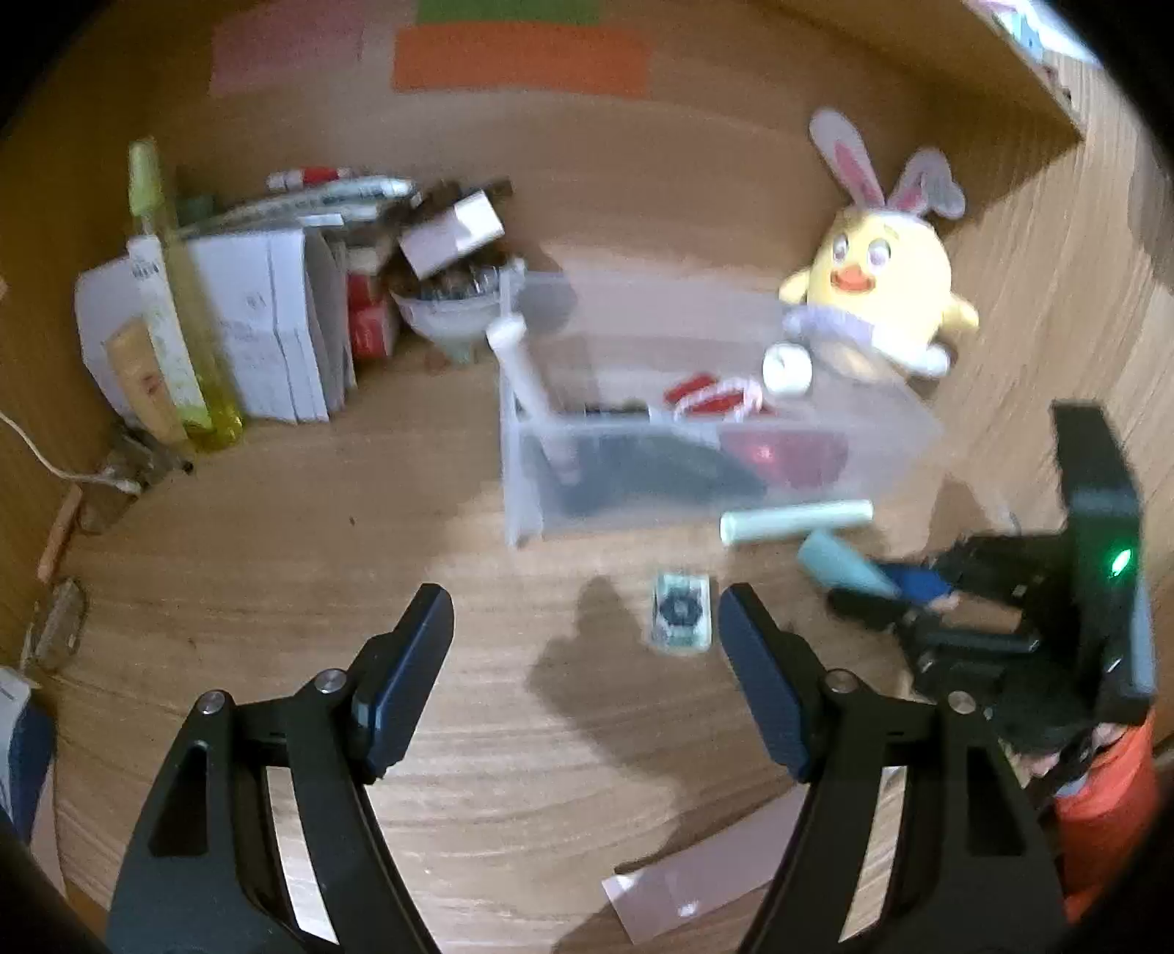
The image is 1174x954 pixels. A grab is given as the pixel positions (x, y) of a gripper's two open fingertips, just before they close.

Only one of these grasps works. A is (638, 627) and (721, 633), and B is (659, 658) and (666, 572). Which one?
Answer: A

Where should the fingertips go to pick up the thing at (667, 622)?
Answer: [[621, 613], [732, 614]]

